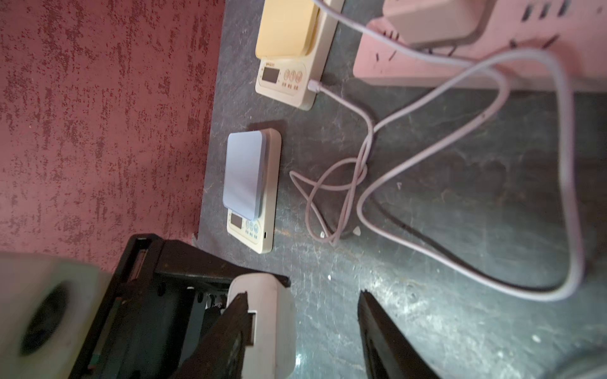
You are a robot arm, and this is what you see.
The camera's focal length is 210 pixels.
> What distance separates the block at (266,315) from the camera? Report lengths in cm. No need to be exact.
Relative to the camera, the block at (266,315) sits at a depth of 10 cm.
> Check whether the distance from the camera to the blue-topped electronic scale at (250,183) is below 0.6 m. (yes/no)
yes
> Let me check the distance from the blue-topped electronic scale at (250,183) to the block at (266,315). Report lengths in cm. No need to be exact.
The Euclidean distance from the blue-topped electronic scale at (250,183) to the block at (266,315) measures 23 cm.
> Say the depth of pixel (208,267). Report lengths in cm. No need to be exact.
From the lens, pixel (208,267) is about 13 cm away.
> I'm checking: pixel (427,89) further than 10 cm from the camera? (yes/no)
yes
